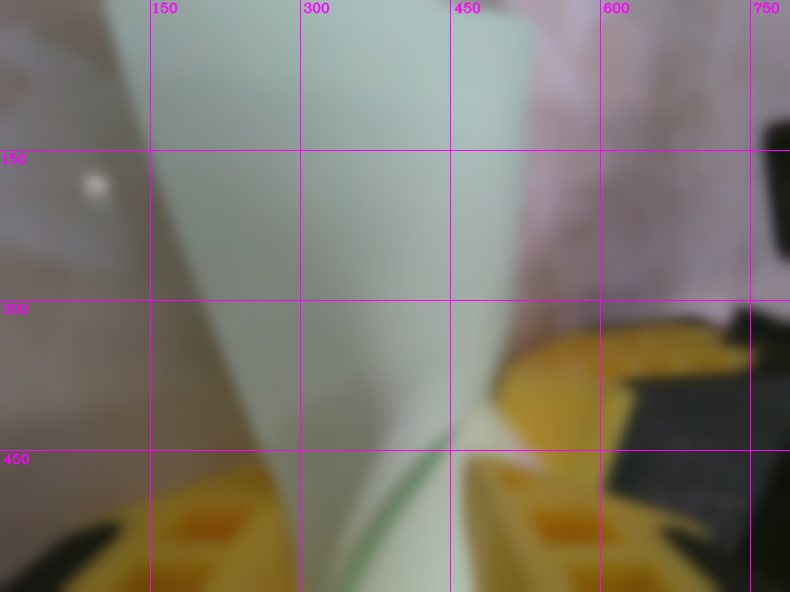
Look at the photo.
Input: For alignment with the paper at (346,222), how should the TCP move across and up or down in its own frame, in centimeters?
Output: Left by 0.9 centimetres, up by 4.4 centimetres.
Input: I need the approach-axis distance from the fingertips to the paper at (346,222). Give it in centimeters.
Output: 2.2 centimetres.
